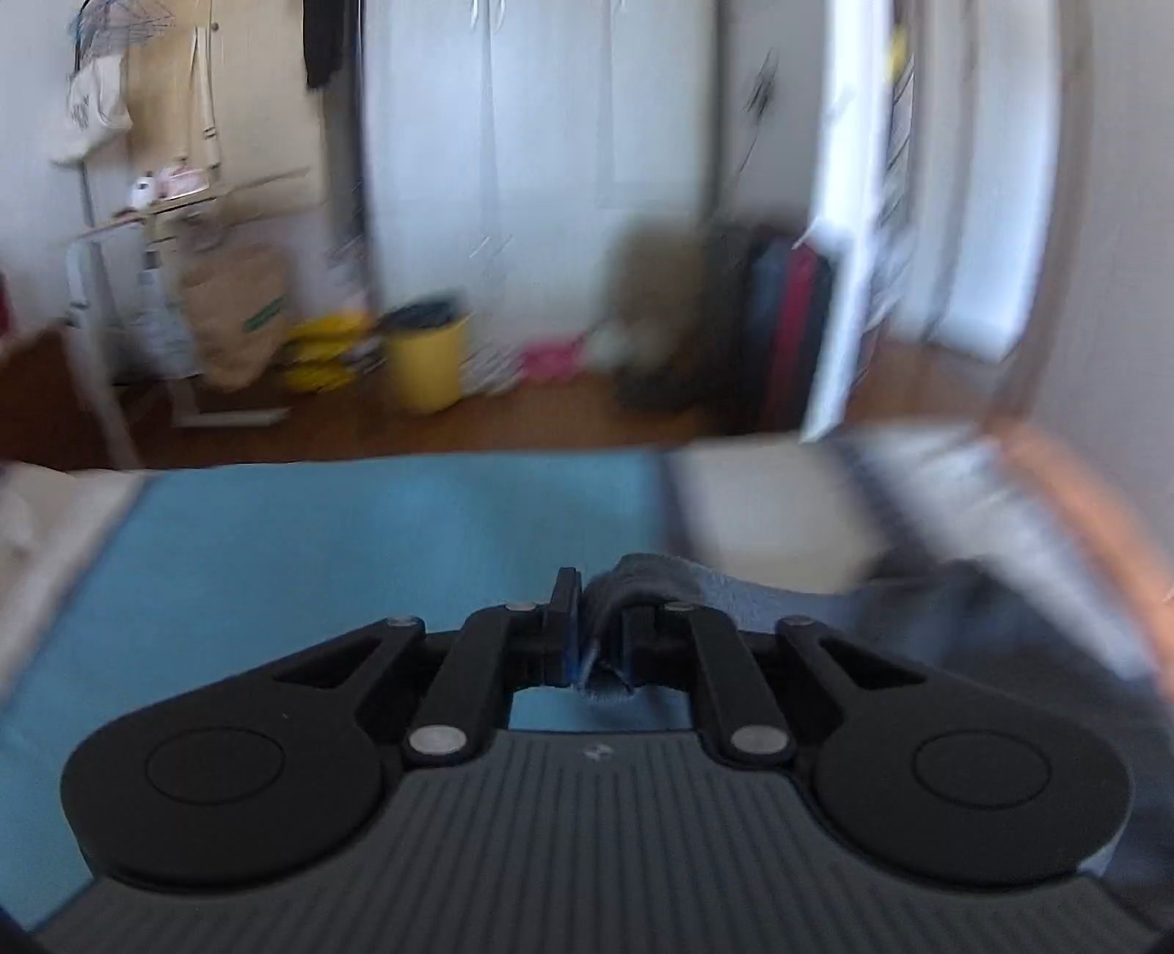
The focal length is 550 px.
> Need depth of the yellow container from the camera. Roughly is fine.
131 cm
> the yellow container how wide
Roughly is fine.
19 cm
